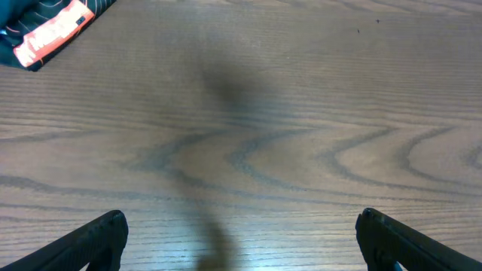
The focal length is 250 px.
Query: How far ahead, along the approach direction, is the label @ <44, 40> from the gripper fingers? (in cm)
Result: Around 22.4 centimetres to go.
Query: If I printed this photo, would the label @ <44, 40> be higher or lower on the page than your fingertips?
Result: In the photo, the label @ <44, 40> appears higher than the fingertips.
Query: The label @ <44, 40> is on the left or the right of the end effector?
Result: It's left for the label @ <44, 40>.
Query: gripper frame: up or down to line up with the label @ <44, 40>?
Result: It's up in the gripper's frame.
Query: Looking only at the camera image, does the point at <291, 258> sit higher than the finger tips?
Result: No.
